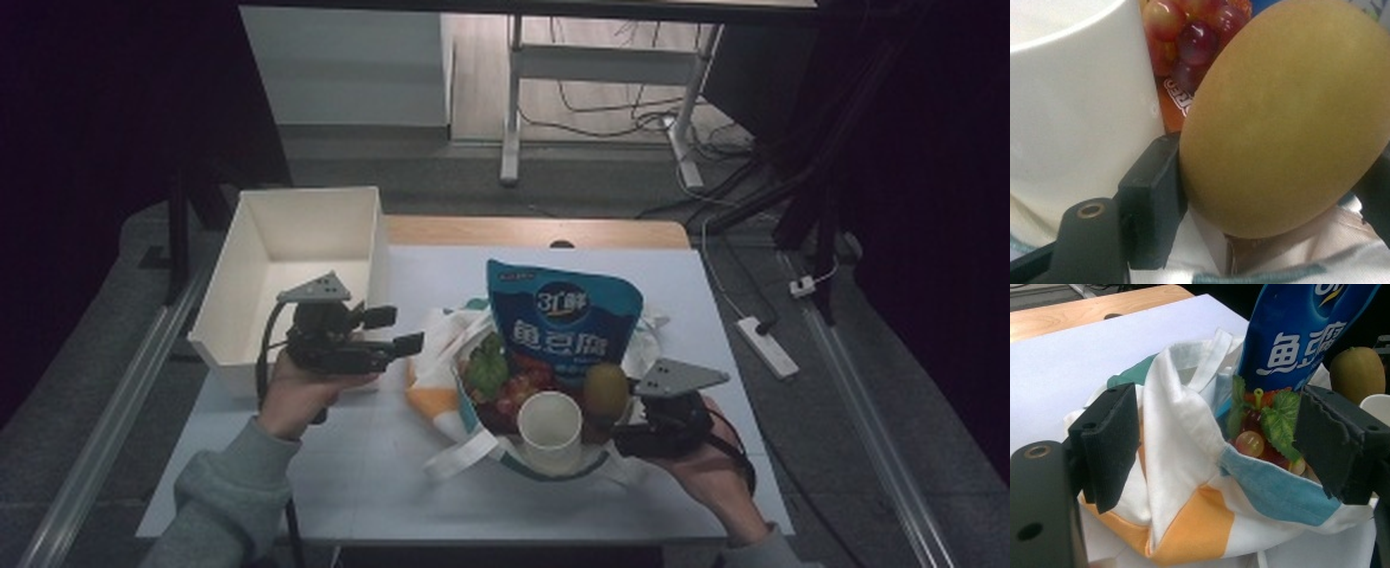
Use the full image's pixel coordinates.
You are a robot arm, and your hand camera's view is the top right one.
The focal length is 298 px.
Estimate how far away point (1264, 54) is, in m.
0.064
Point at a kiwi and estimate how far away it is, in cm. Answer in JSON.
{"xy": [1294, 115], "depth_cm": 6.3}
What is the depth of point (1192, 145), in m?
0.075
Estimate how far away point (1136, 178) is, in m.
0.070
